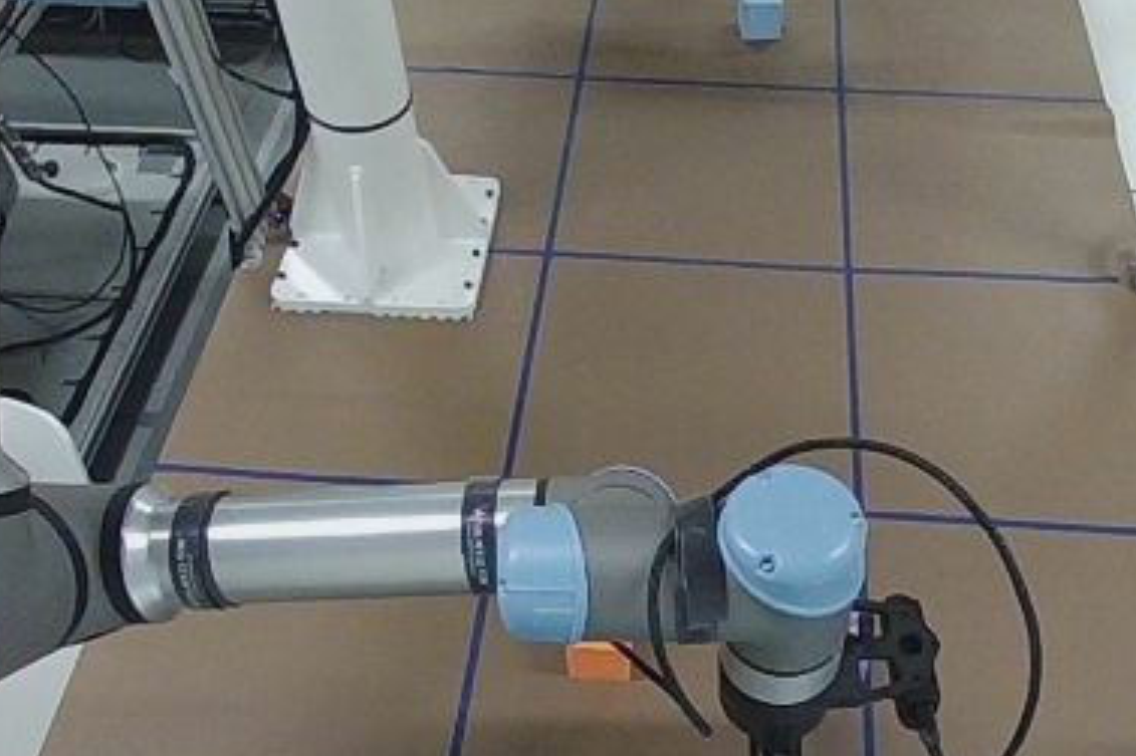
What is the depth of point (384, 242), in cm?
139.5
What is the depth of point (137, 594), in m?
0.712
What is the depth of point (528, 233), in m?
1.507
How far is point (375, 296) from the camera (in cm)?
140.1
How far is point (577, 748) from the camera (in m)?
1.074
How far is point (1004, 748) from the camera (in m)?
1.075
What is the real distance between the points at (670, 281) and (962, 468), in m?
0.451
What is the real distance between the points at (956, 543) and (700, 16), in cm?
106.9
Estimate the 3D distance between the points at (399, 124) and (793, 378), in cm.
54.9
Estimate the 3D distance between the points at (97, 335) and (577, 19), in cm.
127.2
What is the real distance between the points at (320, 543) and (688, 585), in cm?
26.8
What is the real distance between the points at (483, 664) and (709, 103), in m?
0.996
